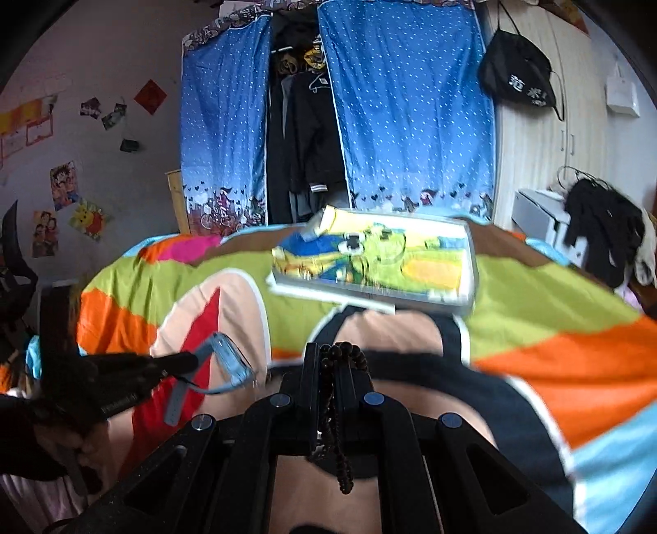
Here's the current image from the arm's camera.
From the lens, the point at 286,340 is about 40 cm away.
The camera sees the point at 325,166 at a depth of 111 cm.
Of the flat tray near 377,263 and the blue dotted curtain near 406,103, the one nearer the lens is the flat tray.
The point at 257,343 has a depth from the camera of 40 cm.
